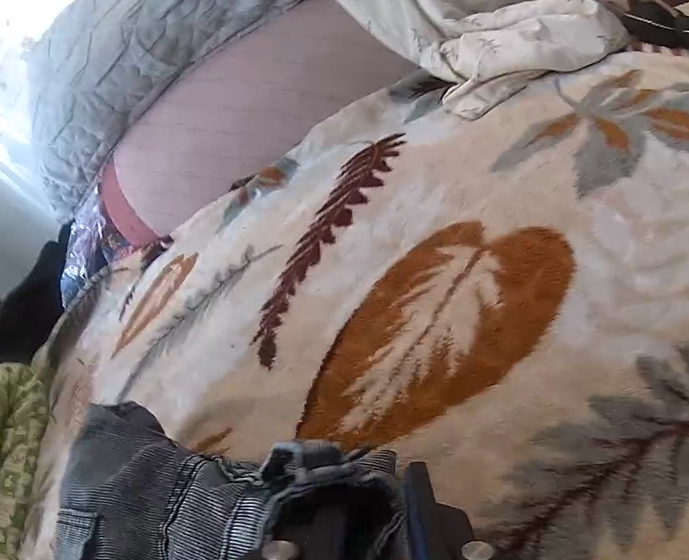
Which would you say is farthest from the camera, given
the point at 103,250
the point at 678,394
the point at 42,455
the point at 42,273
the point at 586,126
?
the point at 42,273

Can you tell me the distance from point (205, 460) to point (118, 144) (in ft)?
1.804

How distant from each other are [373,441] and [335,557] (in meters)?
0.104

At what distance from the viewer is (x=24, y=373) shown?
0.527 meters

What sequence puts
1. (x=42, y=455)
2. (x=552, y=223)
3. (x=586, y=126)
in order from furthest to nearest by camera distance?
(x=42, y=455) > (x=586, y=126) > (x=552, y=223)

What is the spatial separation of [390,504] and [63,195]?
0.707 metres

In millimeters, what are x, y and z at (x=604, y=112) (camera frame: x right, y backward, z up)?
(163, -212, 120)

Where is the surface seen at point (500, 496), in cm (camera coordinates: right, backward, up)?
(5.6, -12.3, -7.6)

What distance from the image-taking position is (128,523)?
13.6cm

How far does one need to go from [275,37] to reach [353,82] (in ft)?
0.353

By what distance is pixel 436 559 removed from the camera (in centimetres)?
6.7

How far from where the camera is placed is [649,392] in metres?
0.112

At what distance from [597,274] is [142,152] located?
568 millimetres

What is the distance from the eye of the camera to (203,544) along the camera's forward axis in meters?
0.117

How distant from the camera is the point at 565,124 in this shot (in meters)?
0.228

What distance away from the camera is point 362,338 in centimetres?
21.6

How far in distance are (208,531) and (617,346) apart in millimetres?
170

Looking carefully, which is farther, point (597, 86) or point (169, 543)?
point (597, 86)

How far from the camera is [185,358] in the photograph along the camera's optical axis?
1.068 feet

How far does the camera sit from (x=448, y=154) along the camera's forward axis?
280 millimetres

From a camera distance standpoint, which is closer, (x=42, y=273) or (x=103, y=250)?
(x=103, y=250)

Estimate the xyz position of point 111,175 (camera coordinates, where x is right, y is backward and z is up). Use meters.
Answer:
(-0.364, -0.556, 0.183)

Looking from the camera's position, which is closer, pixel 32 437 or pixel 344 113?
pixel 344 113
